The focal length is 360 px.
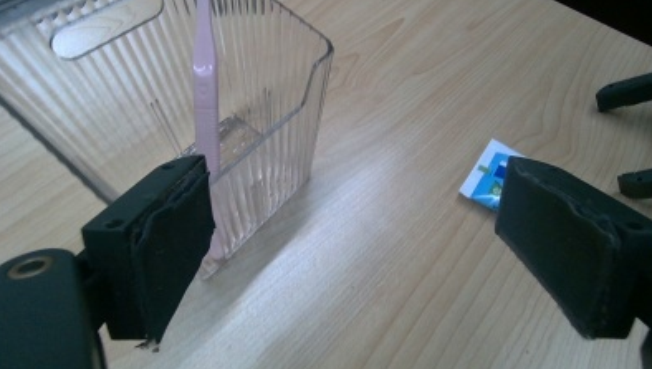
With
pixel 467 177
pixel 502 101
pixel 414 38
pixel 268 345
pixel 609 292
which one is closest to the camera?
pixel 609 292

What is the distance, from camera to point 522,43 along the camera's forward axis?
0.334 m

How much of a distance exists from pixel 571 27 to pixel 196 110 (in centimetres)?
37.7

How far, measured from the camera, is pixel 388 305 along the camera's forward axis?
0.206 m

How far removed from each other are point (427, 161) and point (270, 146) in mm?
137

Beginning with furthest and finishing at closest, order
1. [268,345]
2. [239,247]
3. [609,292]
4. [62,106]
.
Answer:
1. [239,247]
2. [268,345]
3. [62,106]
4. [609,292]

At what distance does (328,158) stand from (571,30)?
0.297m

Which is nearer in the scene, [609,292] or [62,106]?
[609,292]

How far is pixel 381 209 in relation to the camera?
0.237m

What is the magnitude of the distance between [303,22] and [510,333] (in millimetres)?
200

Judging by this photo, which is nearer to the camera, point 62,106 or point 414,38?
point 62,106

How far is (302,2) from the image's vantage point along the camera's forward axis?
341mm

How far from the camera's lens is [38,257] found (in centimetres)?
6.5

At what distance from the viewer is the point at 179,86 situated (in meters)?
0.211

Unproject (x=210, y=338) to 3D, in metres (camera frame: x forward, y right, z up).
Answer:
(0.191, -0.061, -0.082)

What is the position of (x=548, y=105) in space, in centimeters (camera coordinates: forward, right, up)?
(29.7, 18.7, 6.7)

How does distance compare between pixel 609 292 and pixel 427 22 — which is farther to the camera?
pixel 427 22

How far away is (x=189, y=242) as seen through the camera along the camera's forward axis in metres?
0.082

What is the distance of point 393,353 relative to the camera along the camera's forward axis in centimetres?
19.4

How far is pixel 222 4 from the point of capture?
7.31 inches

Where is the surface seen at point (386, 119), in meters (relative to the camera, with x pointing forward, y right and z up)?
(0.275, 0.046, 0.050)

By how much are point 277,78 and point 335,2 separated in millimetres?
190
